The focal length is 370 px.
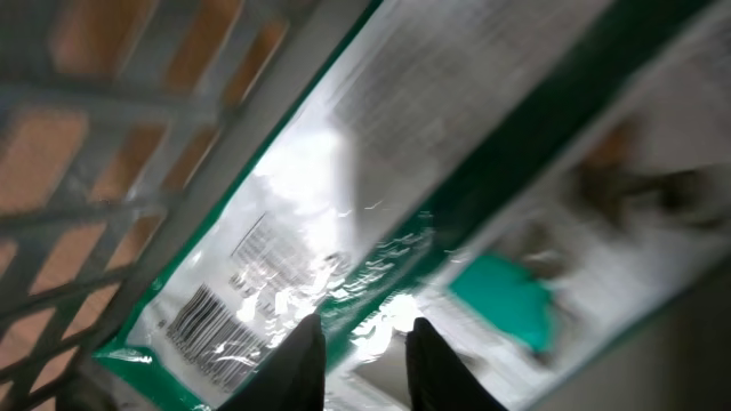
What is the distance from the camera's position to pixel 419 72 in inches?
4.42

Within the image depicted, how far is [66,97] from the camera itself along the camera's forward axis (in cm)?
6.8

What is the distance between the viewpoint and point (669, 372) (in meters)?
0.126

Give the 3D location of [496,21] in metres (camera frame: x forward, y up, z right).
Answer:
(0.106, 0.053, 0.037)

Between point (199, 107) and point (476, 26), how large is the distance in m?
0.083

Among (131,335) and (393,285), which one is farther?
(131,335)

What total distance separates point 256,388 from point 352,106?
3.37 inches

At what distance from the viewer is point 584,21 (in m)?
0.103

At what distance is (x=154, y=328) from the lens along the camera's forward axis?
5.86 inches

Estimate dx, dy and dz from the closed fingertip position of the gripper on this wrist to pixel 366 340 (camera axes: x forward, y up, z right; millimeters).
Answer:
(39, -15, 0)

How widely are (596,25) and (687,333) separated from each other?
103 millimetres

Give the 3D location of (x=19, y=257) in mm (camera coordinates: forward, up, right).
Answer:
(88, -12, -83)

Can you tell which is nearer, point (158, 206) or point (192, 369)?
point (158, 206)

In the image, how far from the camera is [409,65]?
112mm

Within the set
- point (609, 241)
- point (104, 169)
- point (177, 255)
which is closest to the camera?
point (104, 169)

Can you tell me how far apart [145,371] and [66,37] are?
0.143m

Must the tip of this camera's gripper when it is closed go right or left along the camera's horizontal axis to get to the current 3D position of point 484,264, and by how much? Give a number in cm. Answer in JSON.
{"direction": "right", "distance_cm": 3.9}

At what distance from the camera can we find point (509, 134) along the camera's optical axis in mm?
112

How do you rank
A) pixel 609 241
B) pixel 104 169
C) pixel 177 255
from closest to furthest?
1. pixel 104 169
2. pixel 609 241
3. pixel 177 255

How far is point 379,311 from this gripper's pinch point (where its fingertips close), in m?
0.035

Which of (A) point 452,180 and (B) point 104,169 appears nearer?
(B) point 104,169

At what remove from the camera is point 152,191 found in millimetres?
114

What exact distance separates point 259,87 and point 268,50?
1.4 cm

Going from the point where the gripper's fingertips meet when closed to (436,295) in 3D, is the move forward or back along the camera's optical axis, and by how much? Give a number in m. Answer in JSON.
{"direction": "forward", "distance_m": 0.031}

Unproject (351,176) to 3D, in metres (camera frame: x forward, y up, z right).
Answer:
(0.123, 0.010, -0.006)

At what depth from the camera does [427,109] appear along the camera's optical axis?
0.373 feet

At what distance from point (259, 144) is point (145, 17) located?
0.060m
